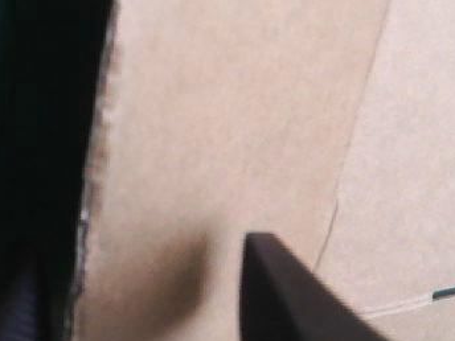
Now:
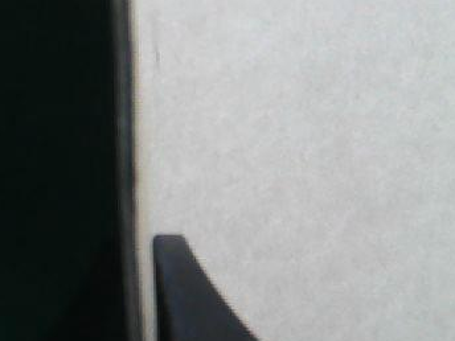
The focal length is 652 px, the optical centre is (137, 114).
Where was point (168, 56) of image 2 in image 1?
out of view
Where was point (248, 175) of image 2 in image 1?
out of view
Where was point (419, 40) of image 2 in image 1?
out of view
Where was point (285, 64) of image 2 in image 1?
out of view
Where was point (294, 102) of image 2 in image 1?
out of view
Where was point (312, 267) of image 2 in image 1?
out of view
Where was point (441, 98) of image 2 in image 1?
out of view
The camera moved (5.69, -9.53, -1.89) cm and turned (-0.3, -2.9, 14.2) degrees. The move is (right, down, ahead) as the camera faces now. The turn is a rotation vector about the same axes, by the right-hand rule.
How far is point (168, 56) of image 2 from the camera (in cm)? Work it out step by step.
Match in image 1: out of view, so can't triangulate
Depth: about 16.9 cm
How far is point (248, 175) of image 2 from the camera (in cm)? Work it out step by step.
Match in image 1: out of view, so can't triangulate
Depth: about 18.9 cm
